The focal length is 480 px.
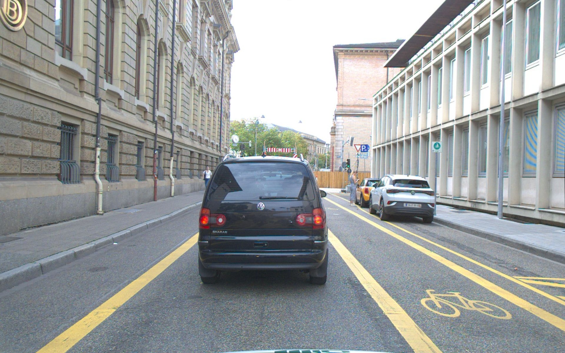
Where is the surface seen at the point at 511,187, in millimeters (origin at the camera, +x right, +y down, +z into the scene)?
(8303, 505, 17610)

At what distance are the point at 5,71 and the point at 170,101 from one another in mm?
15898

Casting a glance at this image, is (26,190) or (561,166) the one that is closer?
(26,190)

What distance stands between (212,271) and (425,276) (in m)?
3.42

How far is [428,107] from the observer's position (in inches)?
1143

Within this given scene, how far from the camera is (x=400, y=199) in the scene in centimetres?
1641

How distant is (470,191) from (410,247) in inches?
484

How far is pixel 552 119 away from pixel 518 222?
341 cm

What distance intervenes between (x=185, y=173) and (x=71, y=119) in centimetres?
1647

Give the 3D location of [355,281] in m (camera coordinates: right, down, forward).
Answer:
(0.99, 1.49, 6.86)

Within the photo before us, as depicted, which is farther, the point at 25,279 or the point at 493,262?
the point at 493,262

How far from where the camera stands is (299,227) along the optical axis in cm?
591

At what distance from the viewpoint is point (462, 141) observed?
23.4 metres

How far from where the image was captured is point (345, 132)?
212ft

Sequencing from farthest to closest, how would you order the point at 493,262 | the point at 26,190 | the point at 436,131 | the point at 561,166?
the point at 436,131, the point at 561,166, the point at 26,190, the point at 493,262

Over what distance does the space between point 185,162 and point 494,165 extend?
59.5 ft

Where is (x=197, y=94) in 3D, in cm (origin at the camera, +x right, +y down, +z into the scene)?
(-636, -538, 3371)

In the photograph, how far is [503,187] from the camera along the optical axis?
17814 millimetres

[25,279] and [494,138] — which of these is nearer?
[25,279]

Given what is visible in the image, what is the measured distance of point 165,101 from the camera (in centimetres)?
2473

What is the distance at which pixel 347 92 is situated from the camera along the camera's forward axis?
212ft

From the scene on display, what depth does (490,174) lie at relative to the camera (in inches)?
768

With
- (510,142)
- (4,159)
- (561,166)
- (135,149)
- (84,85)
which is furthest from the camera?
(135,149)
